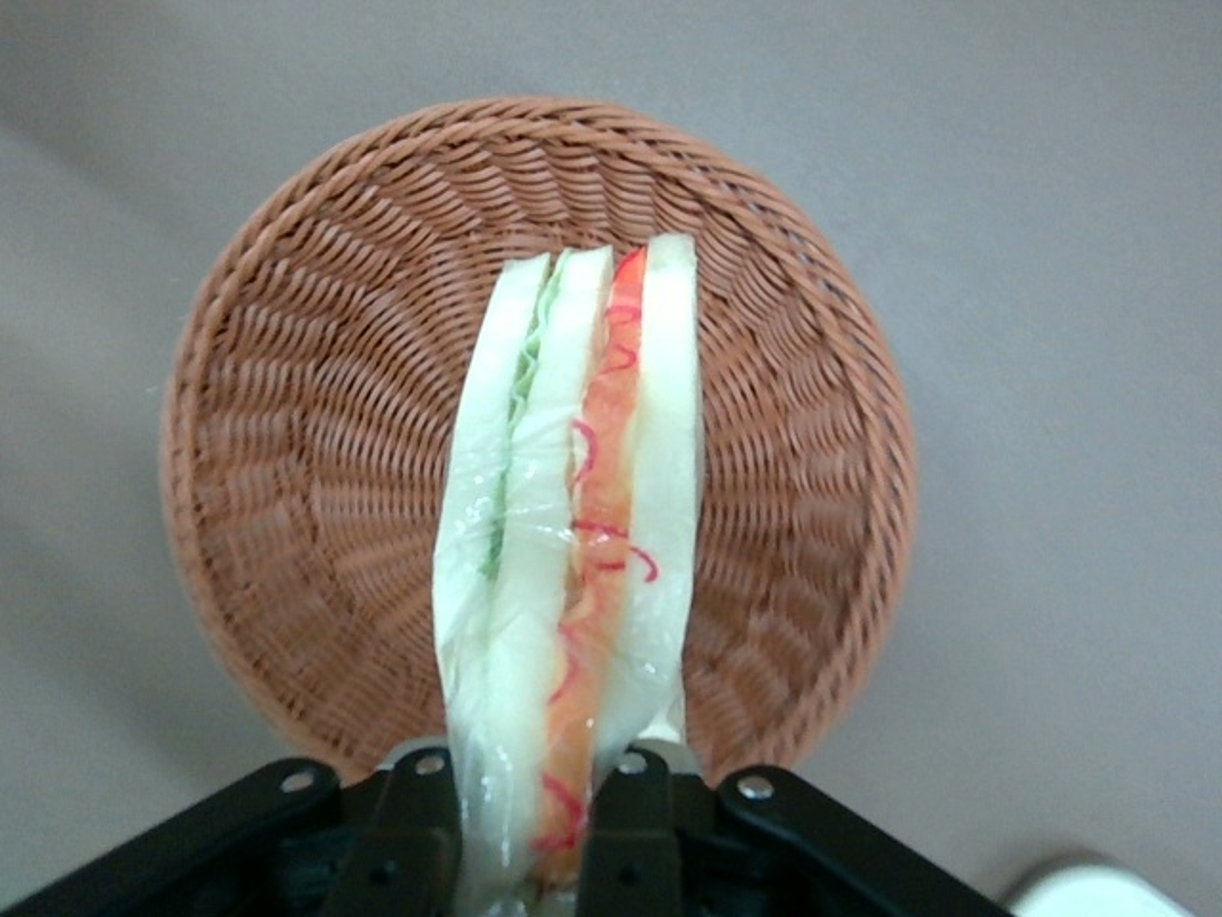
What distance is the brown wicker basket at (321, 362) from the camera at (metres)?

about 0.33 m

